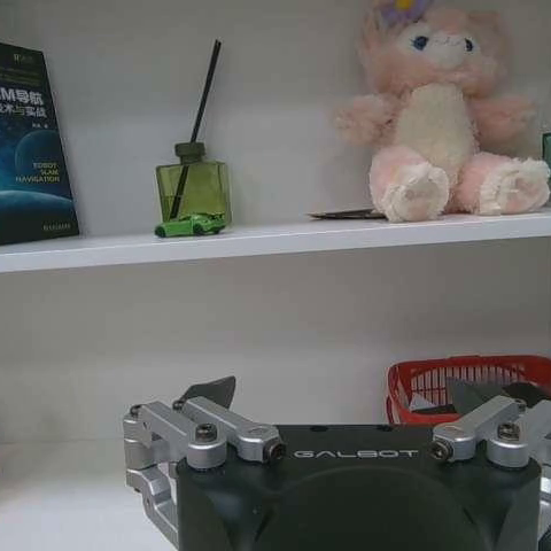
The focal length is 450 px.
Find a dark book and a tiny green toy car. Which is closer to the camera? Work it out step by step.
Dark book: at (9, 180), depth ≈ 58.0 cm
Tiny green toy car: at (195, 224), depth ≈ 48.6 cm
Compare the depths: 48.6 < 58.0
Answer: tiny green toy car
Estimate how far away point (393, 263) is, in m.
0.67
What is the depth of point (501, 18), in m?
0.59
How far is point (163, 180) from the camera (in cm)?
62.4
